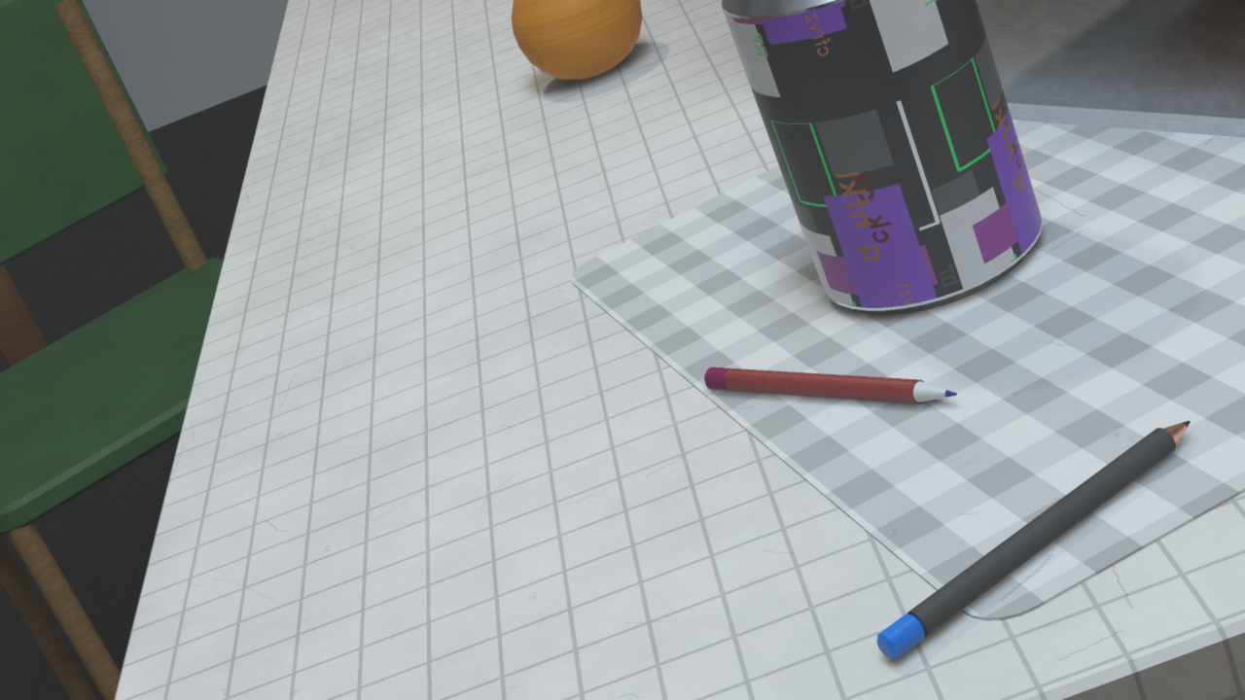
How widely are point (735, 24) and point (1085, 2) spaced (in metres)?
0.25

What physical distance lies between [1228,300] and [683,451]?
6.46 inches

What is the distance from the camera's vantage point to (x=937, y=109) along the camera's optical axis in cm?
58.6

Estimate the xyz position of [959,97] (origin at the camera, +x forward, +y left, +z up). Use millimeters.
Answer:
(589, -101, 76)

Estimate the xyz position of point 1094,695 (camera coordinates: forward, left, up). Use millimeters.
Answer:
(435, -104, -76)

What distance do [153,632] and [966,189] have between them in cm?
28.7

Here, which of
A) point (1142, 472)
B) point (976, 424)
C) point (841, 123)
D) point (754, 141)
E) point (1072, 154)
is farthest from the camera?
point (754, 141)

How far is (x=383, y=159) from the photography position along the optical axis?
3.194 ft

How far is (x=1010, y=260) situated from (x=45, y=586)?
1.60m

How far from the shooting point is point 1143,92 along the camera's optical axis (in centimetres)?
68.6

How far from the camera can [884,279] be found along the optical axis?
2.005ft

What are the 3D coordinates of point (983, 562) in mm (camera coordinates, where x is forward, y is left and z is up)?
(473, -87, -51)

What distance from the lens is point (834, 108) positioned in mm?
586

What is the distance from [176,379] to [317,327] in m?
1.37

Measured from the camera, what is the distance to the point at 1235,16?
28.23 inches

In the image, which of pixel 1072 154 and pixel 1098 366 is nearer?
pixel 1098 366

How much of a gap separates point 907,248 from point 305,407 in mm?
248

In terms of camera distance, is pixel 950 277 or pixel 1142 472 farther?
pixel 950 277

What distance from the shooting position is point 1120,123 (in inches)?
26.92

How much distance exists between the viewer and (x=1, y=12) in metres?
2.27

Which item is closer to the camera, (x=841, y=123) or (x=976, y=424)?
(x=976, y=424)

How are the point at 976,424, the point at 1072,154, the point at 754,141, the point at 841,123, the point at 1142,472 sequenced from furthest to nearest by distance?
1. the point at 754,141
2. the point at 1072,154
3. the point at 841,123
4. the point at 976,424
5. the point at 1142,472

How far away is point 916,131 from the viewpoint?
0.59 metres
